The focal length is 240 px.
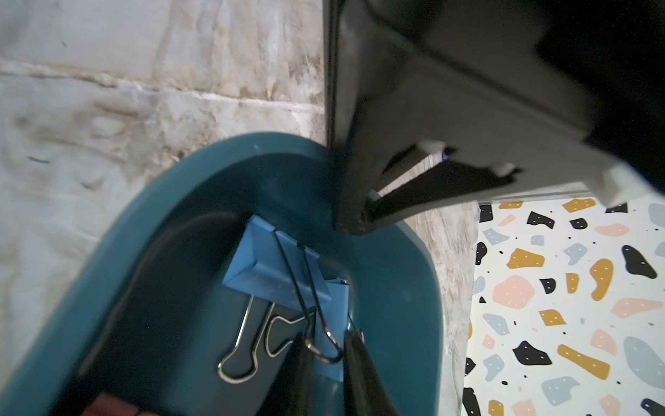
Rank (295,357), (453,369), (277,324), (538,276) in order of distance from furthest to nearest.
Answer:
1. (538,276)
2. (453,369)
3. (277,324)
4. (295,357)

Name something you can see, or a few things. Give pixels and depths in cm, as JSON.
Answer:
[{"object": "blue binder clip", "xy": [258, 268], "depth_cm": 10.7}]

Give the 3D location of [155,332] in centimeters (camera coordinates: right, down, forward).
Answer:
(-7.0, 4.6, 9.3)

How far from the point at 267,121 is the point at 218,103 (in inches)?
1.12

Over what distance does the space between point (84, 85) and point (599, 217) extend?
0.645 meters

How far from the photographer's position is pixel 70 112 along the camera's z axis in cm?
8.2

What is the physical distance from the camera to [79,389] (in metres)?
0.075

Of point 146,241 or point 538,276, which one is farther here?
point 538,276

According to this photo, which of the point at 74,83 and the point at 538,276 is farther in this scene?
the point at 538,276

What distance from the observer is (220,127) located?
12.1 cm

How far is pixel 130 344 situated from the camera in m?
0.087

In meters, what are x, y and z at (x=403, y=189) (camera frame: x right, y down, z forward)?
(0.025, -0.006, 0.085)

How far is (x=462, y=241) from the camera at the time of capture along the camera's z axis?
413mm

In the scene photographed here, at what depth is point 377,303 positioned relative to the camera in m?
0.165

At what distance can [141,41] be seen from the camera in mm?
99

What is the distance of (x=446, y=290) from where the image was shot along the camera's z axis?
34.0cm

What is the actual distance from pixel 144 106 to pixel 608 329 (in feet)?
1.848

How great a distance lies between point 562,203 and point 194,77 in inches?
24.26
